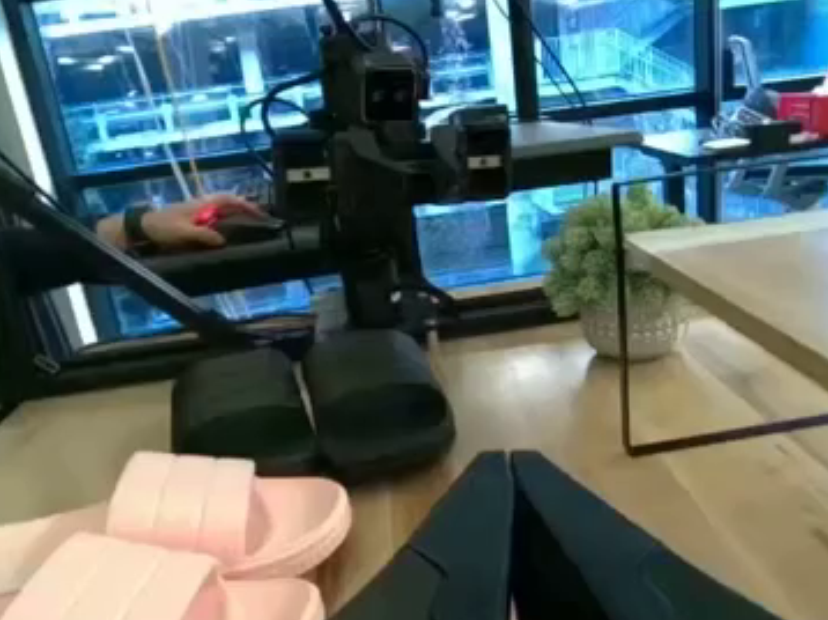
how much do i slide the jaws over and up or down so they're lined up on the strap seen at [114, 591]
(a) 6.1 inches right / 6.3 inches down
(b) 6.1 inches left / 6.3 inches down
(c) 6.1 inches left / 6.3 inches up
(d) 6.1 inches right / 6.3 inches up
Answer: (b) 6.1 inches left / 6.3 inches down
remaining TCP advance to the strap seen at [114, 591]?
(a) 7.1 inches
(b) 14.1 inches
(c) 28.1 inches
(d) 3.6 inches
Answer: (a) 7.1 inches
